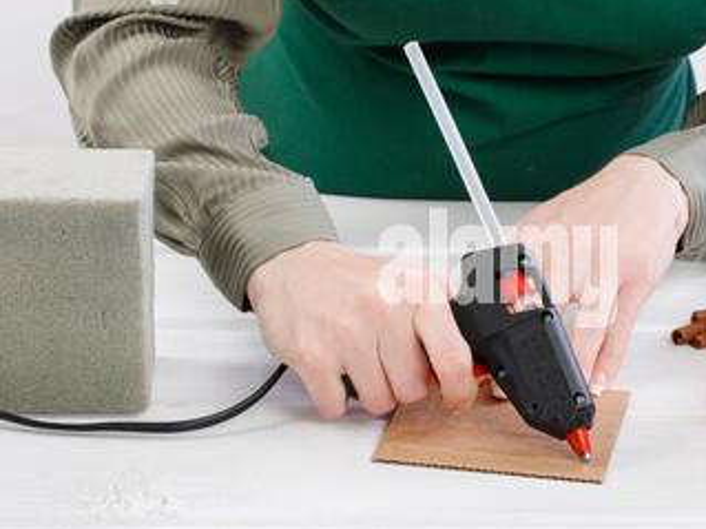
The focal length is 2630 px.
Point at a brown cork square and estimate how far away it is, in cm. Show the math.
Pixel: (496, 441)
Opposite edges: (381, 437), (614, 443)
Size in the image = sqrt((614 - 381)^2 + (443 - 437)^2) = 233 px
True size ≈ 10.1 cm
Depth = focal length * true size / size in the image = 2630 * 10.1 / 233 = 114.0 cm
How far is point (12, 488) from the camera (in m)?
1.10
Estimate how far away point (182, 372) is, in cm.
121.5
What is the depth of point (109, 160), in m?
1.14
